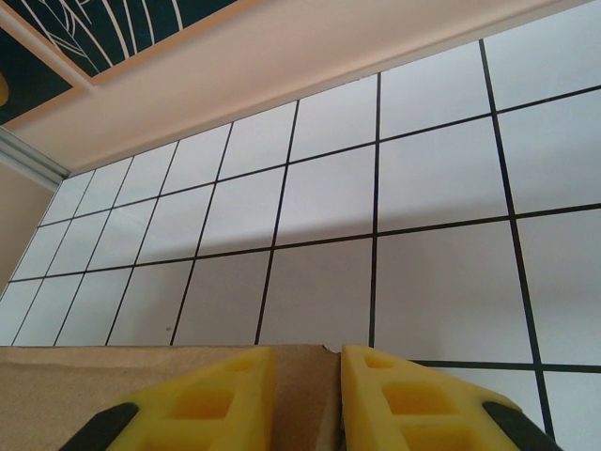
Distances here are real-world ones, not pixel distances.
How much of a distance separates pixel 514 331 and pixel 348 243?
0.444 feet

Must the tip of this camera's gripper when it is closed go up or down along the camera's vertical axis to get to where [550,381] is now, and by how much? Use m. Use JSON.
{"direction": "down", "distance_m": 0.050}

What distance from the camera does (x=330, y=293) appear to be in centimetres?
29.8

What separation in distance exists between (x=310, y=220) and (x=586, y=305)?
21.2 cm

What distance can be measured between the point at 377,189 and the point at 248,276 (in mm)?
142

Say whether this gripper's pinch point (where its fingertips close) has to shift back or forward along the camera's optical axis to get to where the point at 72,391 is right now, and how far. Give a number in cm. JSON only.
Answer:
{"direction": "forward", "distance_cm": 6.1}

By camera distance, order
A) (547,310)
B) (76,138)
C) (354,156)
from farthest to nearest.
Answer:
1. (76,138)
2. (354,156)
3. (547,310)

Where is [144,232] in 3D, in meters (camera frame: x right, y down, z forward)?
(-0.198, 0.004, 0.469)

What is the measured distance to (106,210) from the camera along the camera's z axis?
1.787 feet

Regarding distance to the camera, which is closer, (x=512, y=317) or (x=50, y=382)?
(x=50, y=382)

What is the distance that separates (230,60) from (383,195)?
0.276 meters

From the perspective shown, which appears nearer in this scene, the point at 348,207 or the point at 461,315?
the point at 461,315

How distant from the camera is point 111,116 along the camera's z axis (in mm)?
573

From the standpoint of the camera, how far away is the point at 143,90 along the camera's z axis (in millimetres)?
519

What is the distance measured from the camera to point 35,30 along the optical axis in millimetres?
460

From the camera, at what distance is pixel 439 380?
0.070m

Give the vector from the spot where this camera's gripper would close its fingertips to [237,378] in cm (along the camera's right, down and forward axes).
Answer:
(-1.5, -0.5, -2.0)

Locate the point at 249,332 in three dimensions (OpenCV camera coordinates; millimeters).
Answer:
(-44, 88, 318)

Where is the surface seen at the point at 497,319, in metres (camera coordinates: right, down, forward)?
(0.124, 0.057, 0.231)

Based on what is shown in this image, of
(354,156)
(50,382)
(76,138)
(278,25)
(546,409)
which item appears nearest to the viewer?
(50,382)

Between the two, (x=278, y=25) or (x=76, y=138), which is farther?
(x=76, y=138)

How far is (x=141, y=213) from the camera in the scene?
0.493 m

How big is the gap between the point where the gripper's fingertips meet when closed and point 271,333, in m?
0.222

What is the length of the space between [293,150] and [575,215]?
261 mm

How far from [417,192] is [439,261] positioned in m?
0.065

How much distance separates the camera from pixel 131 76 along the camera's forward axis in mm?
499

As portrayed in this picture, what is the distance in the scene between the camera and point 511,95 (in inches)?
11.99
